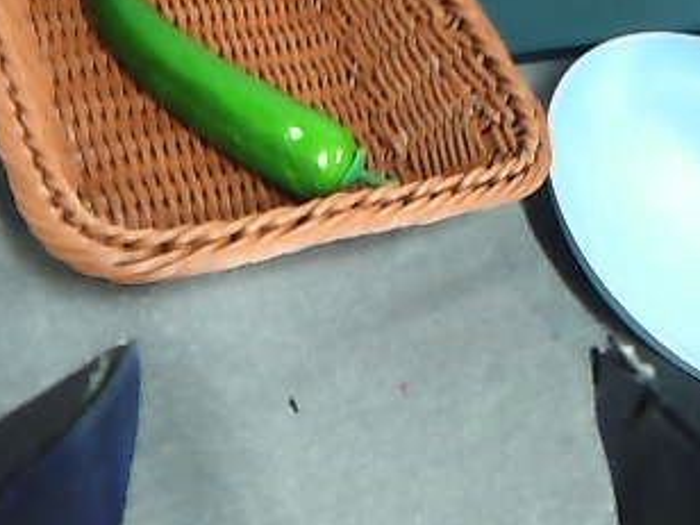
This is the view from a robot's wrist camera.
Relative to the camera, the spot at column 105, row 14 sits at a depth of 39.3 cm.
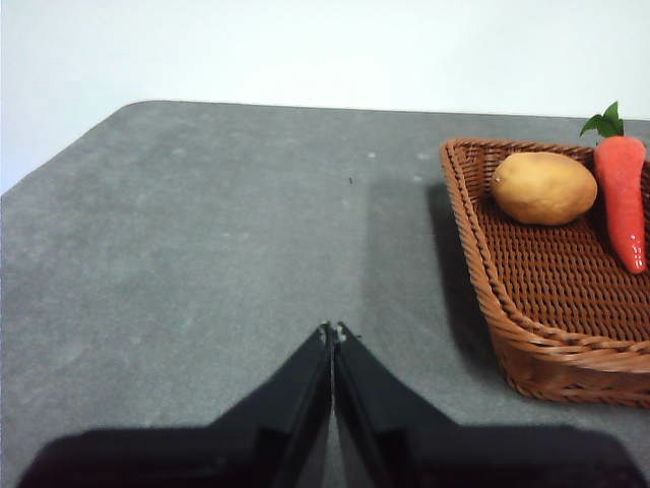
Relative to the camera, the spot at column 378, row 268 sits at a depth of 36.1 cm.
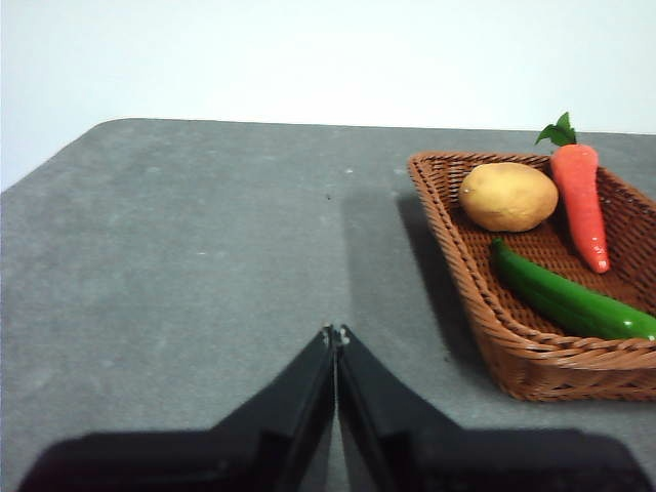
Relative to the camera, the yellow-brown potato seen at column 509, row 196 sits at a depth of 38.7 cm.
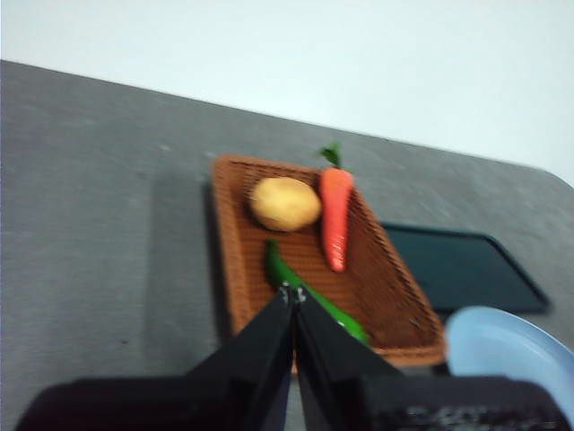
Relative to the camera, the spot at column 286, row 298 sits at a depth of 11.8 cm.
